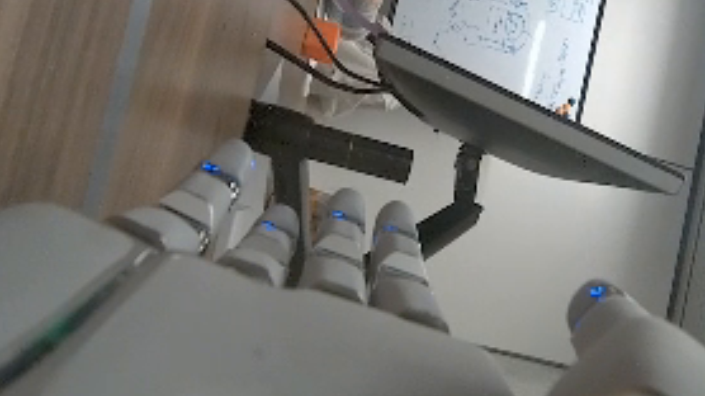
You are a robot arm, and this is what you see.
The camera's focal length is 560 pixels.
In camera coordinates, pixel <414, 85> has a depth of 0.60 m.
In camera coordinates, pixel <516, 82> has a depth of 1.97 m.
In camera coordinates, pixel <51, 148> has a depth of 0.22 m.
In camera coordinates, pixel <429, 171> has a depth of 2.30 m.
In camera coordinates, pixel <632, 118> has a depth of 2.19 m.
In camera coordinates, pixel <36, 145> has a depth of 0.22 m.
